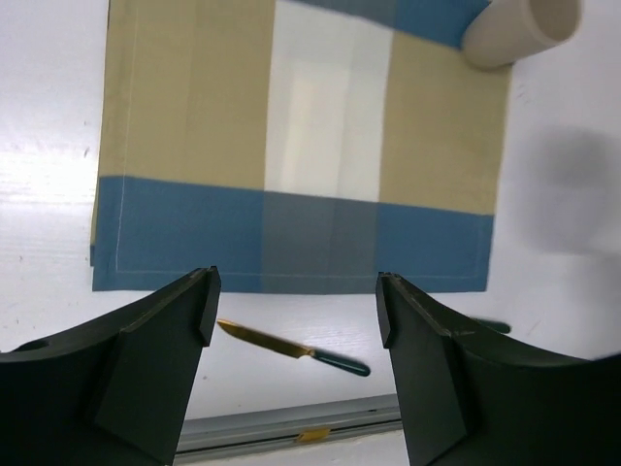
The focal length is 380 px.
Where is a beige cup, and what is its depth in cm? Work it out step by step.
Position in the image: (514, 29)
Edge pixels: (464, 34), (572, 34)
Span in the image = 572 - 464 = 108 px
Real span ~ 11.2 cm
Depth = focal length * real span / span in the image = 380 * 11.2 / 108 = 39.4 cm
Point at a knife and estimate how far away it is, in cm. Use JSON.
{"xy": [294, 349], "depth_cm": 43.2}
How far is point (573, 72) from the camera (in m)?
0.53
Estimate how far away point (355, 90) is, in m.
0.42
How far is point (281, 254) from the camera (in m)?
0.41
